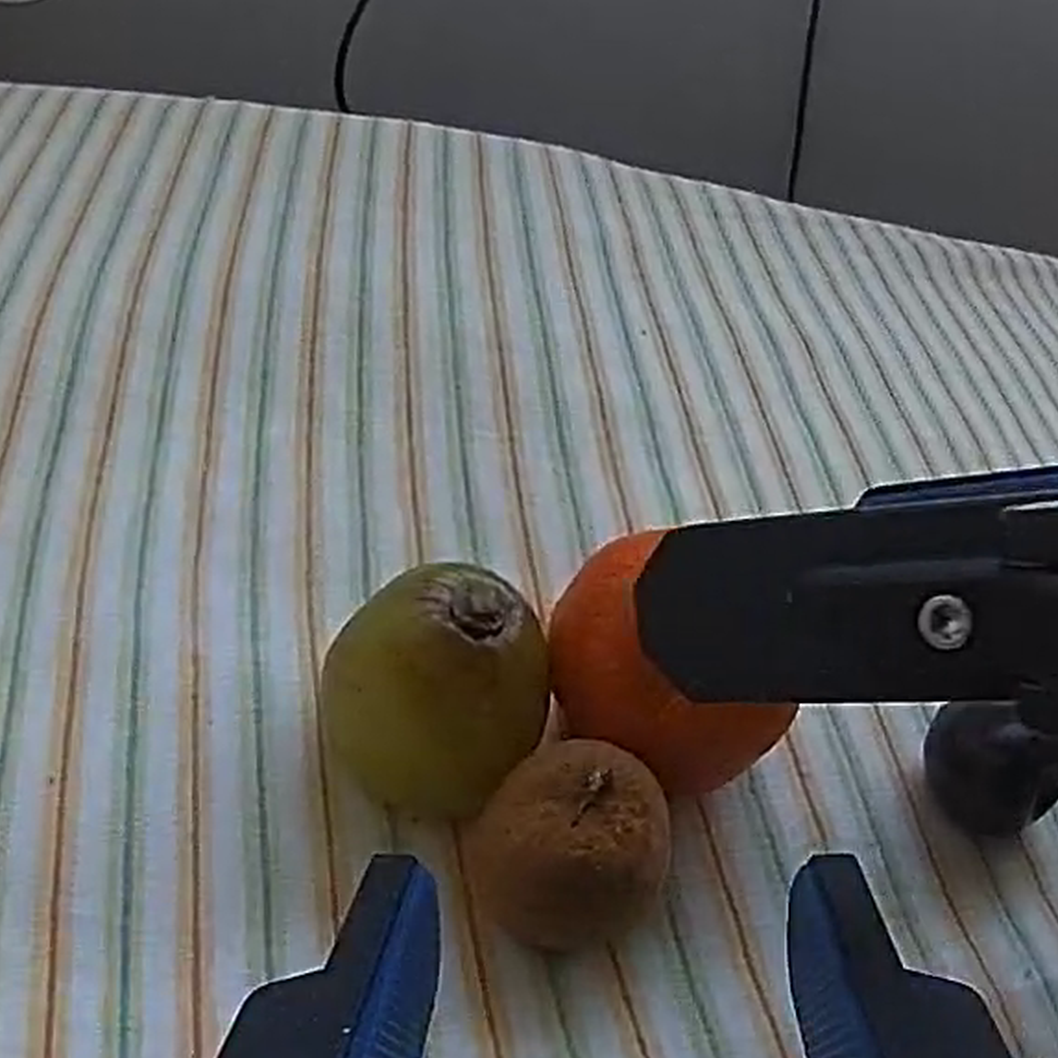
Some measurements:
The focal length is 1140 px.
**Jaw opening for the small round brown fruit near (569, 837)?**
27 millimetres.

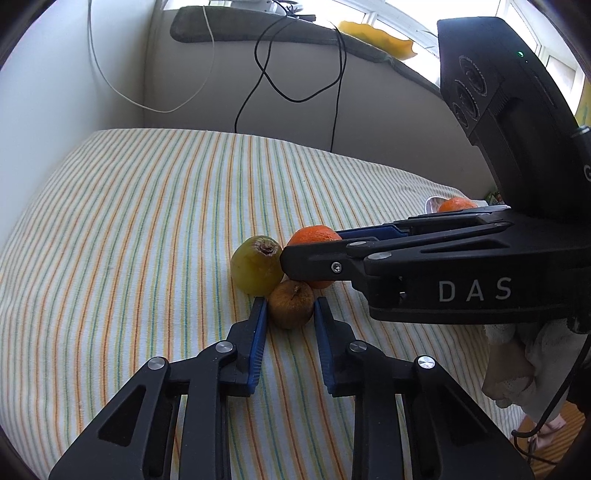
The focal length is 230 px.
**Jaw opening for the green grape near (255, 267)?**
28 millimetres.

